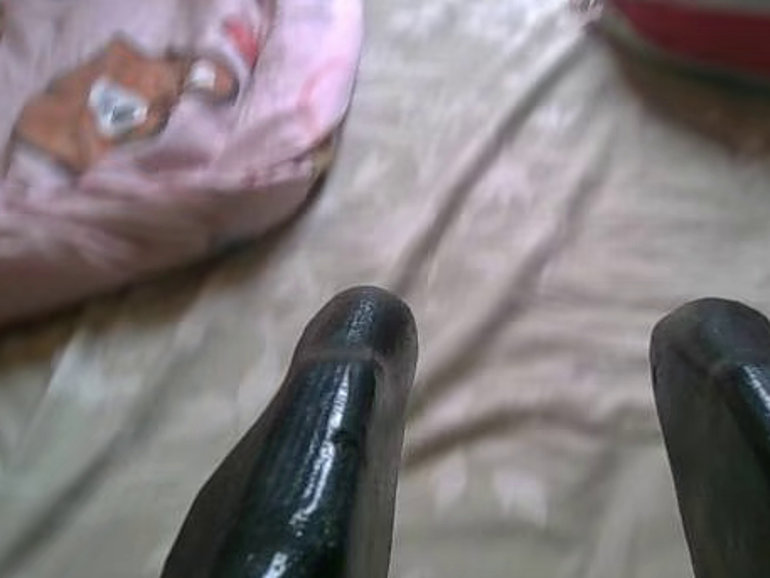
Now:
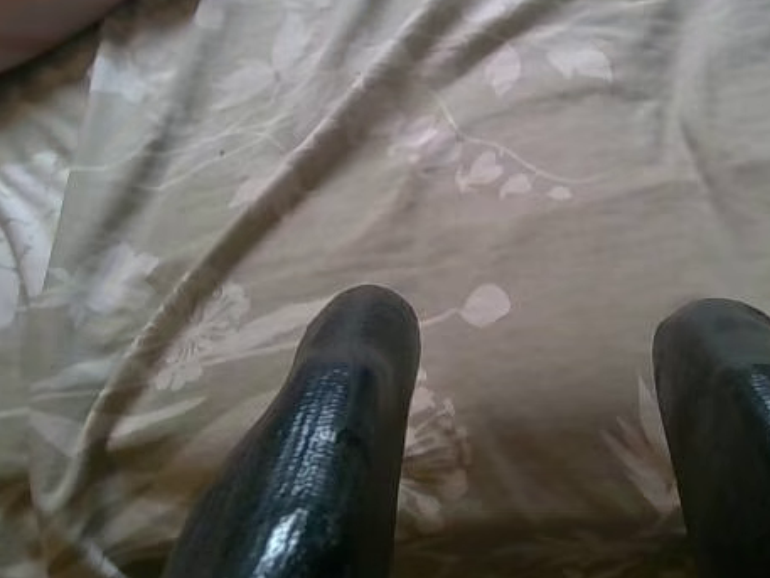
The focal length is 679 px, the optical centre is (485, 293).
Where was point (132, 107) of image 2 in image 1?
[83, 414]
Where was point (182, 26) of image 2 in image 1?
[163, 330]
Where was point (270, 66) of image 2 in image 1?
[233, 406]
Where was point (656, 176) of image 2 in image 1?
out of view
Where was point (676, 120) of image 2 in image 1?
out of view
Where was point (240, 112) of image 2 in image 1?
[189, 451]
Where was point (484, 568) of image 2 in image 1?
out of view
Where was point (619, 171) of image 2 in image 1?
out of view
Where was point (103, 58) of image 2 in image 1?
[74, 347]
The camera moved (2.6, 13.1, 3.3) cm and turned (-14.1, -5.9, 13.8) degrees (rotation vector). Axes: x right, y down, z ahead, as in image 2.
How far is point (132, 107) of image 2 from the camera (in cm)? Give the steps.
Same point in image 1: (83, 414)
Lens distortion: small
Without the rotation = (83, 414) rotated by (14.1, 5.9, -13.8) degrees = (199, 322)
Disparity in y = 322 - 107 = 215 px
Pixels from centre = 322 - 293 = 29 px
Depth = (focal length · move down - pixels from centre · move ahead) / disparity = (679 · 13.1 - 29 · 3.3) / 215 = (8894.9 - 95.7) / 215 = 8799.2 / 215 = 40.9 cm
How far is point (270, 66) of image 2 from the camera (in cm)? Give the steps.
Same point in image 1: (233, 406)
Lens distortion: small
Without the rotation = (233, 406) rotated by (14.1, 5.9, -13.8) degrees = (326, 284)
Disparity in y = 284 - 66 = 218 px
Pixels from centre = 284 - 293 = -9 px
Depth = (focal length · move down - pixels from centre · move ahead) / disparity = (679 · 13.1 - (-9) · 3.3) / 218 = (8894.9 - (-29.7)) / 218 = 8924.6 / 218 = 40.9 cm
